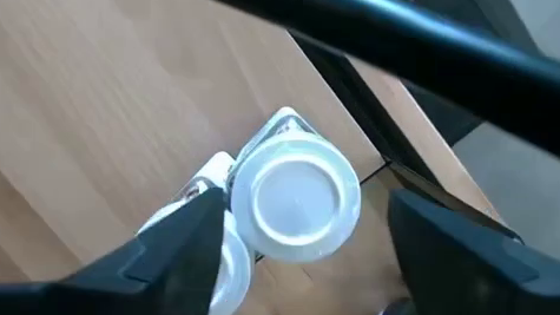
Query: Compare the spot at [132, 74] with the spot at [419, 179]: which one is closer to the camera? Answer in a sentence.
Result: Of the spot at [132, 74] and the spot at [419, 179], nearest the camera position is the spot at [132, 74].
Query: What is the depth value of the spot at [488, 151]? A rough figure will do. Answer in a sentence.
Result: Seen from the camera, the spot at [488, 151] lies at a depth of 1.04m.
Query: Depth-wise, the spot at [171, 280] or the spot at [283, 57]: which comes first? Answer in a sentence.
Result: Of the spot at [171, 280] and the spot at [283, 57], the camera is closer to the spot at [171, 280].
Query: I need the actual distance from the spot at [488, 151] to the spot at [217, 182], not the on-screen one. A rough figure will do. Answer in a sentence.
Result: Between the spot at [488, 151] and the spot at [217, 182], the distance is 1.02m.
